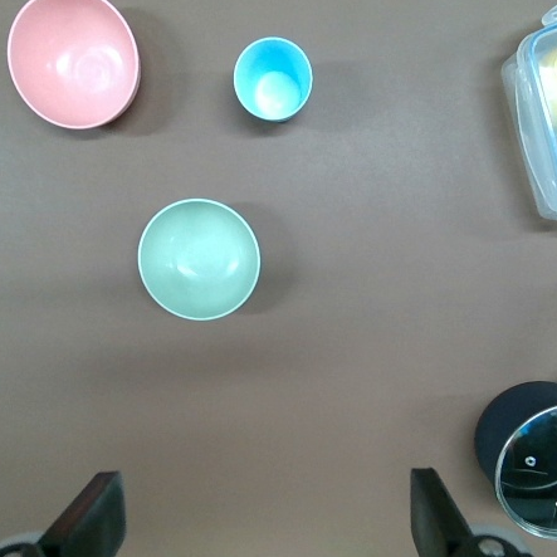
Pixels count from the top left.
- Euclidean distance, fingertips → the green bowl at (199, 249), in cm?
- 43.4 centimeters
